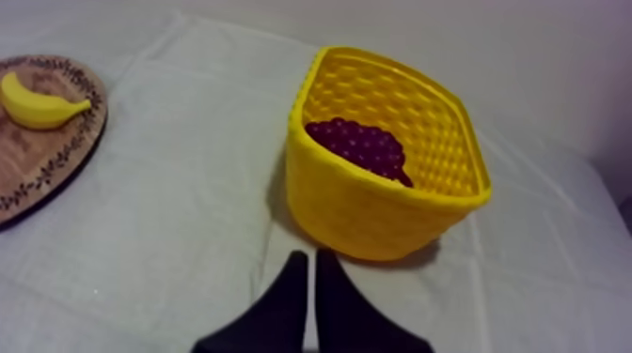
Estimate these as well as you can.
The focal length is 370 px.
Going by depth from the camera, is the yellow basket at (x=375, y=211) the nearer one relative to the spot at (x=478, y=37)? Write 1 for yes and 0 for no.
1

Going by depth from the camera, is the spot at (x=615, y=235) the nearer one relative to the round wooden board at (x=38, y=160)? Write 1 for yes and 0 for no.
0

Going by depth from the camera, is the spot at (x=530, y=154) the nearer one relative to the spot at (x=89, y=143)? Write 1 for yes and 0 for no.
0

